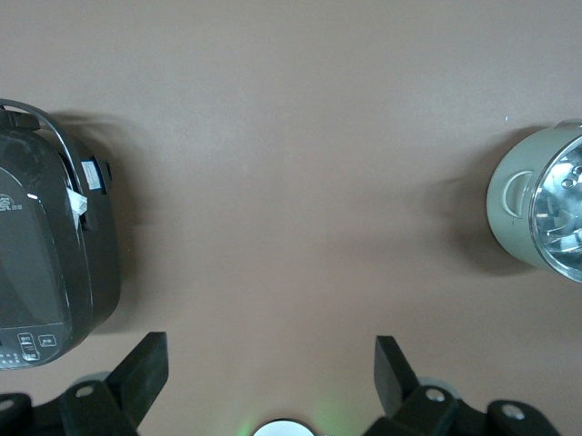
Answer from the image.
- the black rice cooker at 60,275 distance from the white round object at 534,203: 0.672 m
